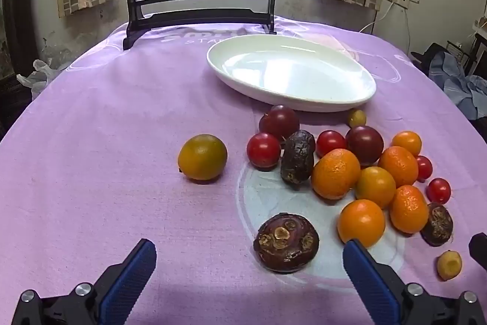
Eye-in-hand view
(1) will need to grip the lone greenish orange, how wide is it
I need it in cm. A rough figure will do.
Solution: About 4cm
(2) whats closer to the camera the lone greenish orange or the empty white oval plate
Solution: The lone greenish orange
